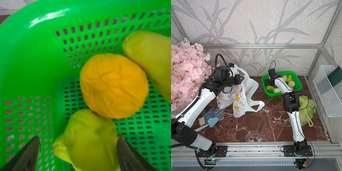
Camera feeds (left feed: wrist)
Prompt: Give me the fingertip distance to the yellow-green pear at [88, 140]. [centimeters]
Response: 1.5

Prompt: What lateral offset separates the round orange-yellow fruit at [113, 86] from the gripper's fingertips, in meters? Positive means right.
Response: 0.032

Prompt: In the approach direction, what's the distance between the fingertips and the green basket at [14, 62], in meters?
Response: 0.025

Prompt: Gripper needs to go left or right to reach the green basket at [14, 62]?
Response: left

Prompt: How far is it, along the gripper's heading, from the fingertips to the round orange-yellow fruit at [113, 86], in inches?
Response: 0.6

